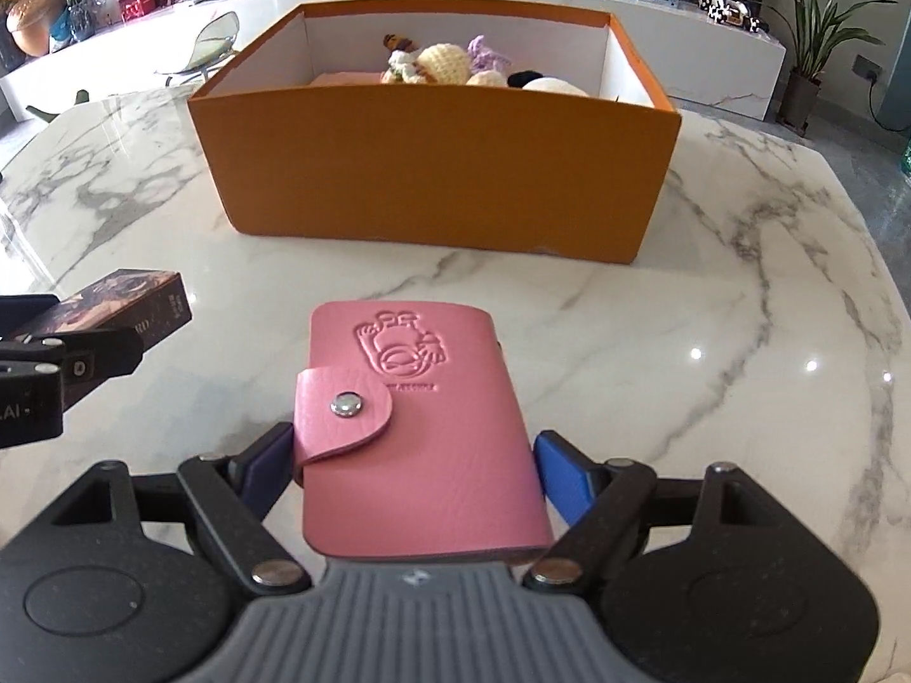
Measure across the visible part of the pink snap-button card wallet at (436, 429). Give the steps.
Actual span ≈ 6.2 cm
Opposite edges: (295, 431), (525, 429)
Span in pixels = sqrt((525 - 295)^2 + (431 - 429)^2) = 230 px
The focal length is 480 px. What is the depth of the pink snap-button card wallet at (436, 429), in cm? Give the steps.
Distance from the camera = focal length * actual span / span in pixels = 480 * 6.2 / 230 = 12.9 cm
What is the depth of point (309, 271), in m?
0.31
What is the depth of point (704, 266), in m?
0.30
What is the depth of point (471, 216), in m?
0.29
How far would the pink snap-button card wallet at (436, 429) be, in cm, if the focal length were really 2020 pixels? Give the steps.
Distance from the camera = focal length * actual span / span in pixels = 2020 * 6.2 / 230 = 54.5 cm
